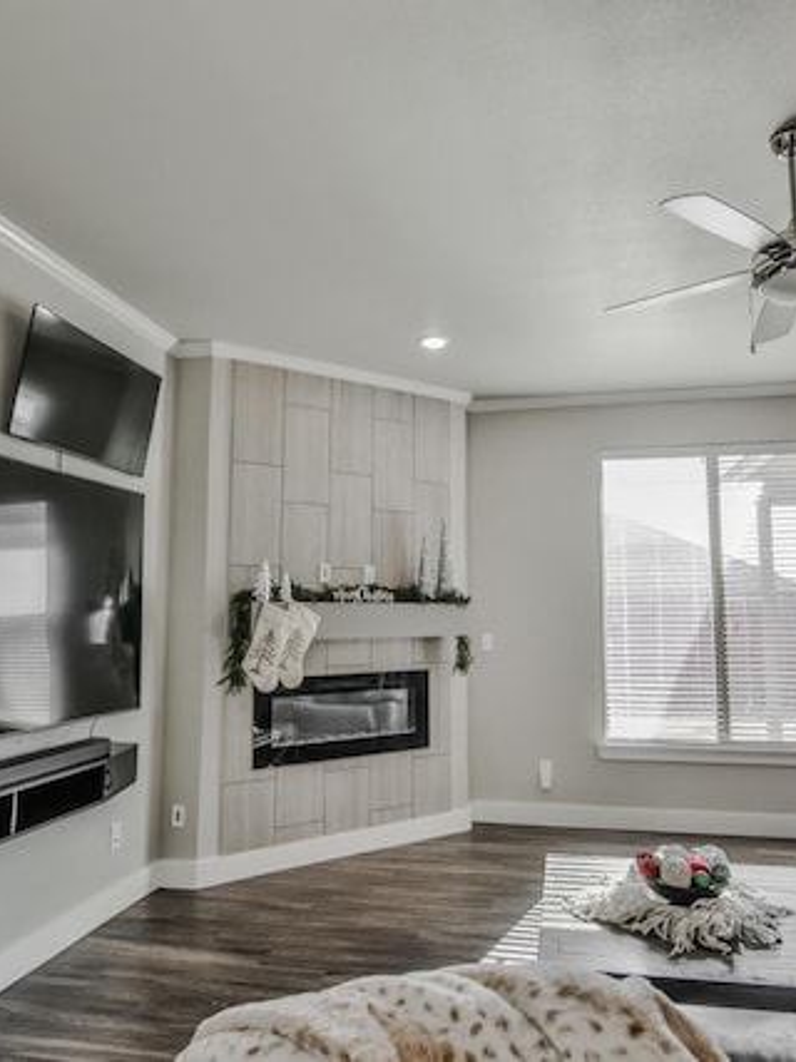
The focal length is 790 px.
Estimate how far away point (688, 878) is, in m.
2.422
